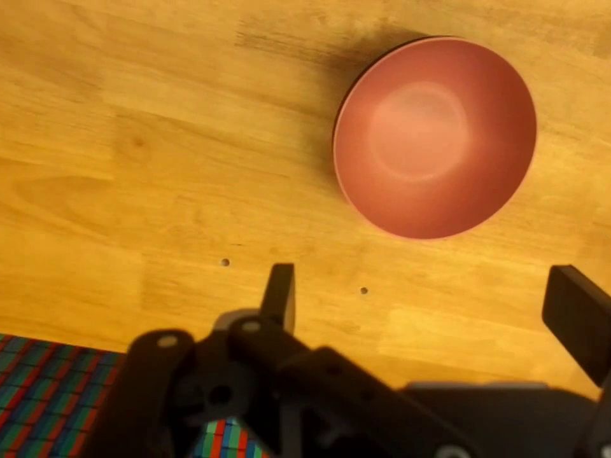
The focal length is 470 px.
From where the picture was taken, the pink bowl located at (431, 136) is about 17.8 inches away.
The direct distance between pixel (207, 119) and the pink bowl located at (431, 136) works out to 8.6 inches.
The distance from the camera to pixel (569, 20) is 16.2 inches.
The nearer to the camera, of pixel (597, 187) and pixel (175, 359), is pixel (175, 359).
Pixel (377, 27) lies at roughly 16.3 inches from the camera.
